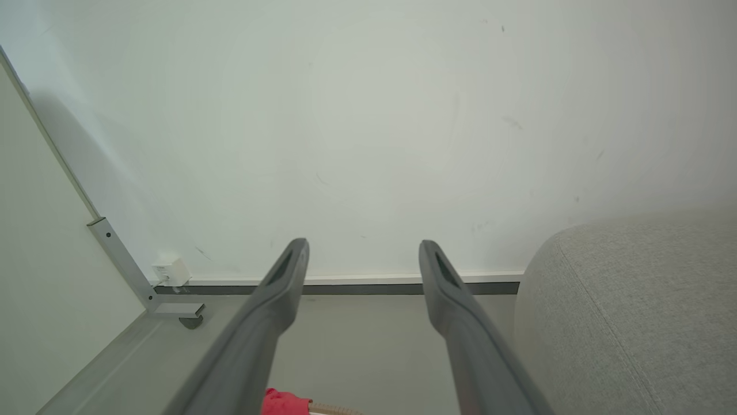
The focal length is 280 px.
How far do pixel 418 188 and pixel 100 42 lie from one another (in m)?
0.795

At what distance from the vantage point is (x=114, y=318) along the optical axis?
0.731 metres

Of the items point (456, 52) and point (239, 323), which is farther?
point (456, 52)

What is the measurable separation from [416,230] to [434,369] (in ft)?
1.008

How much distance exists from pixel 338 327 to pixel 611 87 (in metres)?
0.756

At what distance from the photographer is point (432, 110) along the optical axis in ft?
1.777

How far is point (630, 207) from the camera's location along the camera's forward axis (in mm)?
550

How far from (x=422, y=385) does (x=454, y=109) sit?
0.546 m

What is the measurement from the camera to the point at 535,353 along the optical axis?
354 mm

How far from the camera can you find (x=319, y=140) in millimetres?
618

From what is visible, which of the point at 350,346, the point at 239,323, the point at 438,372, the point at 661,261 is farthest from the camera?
the point at 350,346

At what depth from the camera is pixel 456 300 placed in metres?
0.081

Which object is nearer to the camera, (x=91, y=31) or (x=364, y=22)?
(x=364, y=22)

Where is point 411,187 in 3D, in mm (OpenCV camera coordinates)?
(99, -93, 630)

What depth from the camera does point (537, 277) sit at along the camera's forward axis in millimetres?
380

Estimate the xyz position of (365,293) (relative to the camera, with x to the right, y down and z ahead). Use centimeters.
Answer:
(-0.5, 18.4, 81.3)

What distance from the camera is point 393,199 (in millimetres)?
653

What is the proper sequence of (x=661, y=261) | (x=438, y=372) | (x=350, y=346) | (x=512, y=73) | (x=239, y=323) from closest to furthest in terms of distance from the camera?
(x=239, y=323)
(x=661, y=261)
(x=512, y=73)
(x=438, y=372)
(x=350, y=346)

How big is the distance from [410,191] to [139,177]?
0.756 m

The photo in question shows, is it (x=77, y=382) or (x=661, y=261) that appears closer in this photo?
(x=661, y=261)

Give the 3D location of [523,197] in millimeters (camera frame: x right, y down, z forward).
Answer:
(328, -66, 589)

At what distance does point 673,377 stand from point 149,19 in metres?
0.947

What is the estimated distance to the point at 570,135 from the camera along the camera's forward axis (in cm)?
51.3
